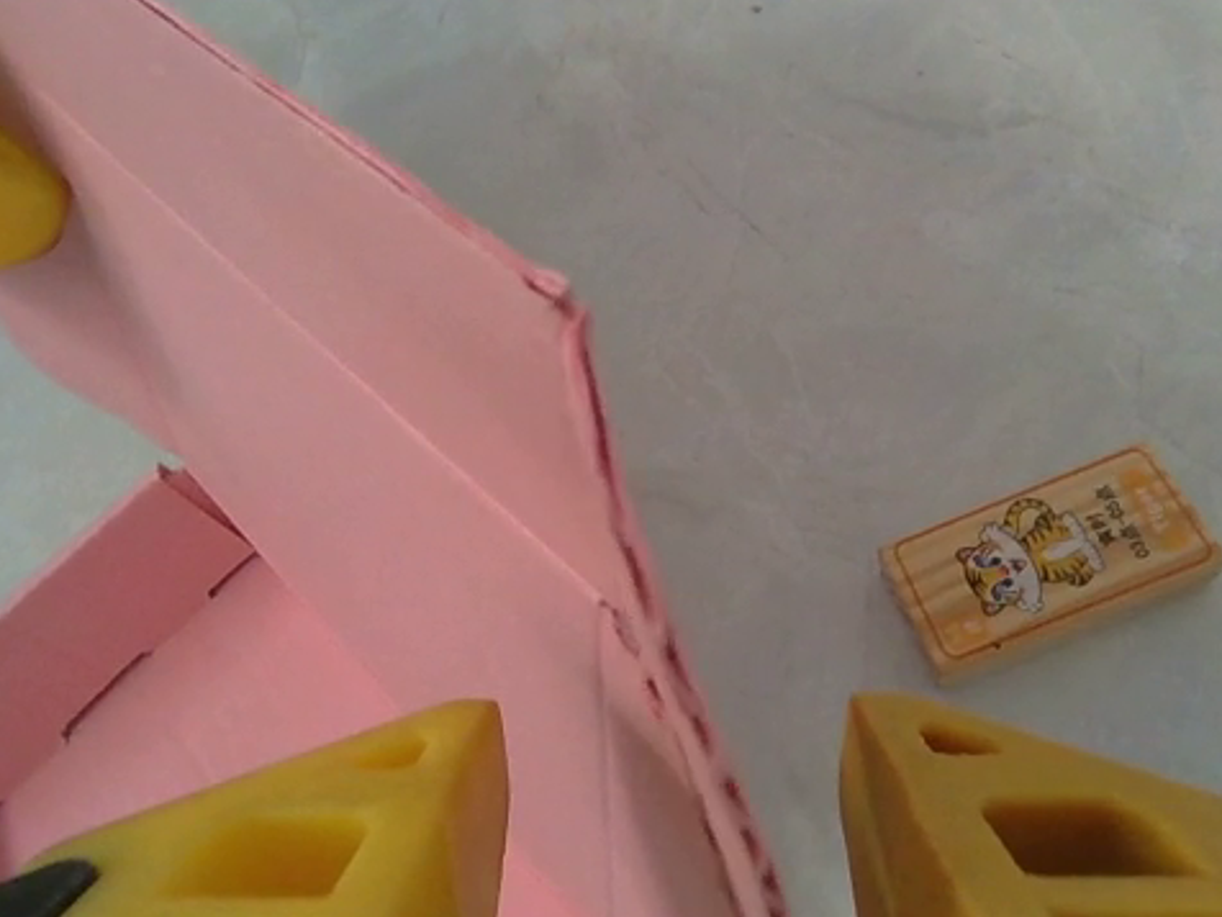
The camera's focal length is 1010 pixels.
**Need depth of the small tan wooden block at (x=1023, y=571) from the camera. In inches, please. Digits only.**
7.9

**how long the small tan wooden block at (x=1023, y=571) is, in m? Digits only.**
0.059

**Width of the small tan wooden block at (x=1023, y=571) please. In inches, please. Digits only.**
1.1

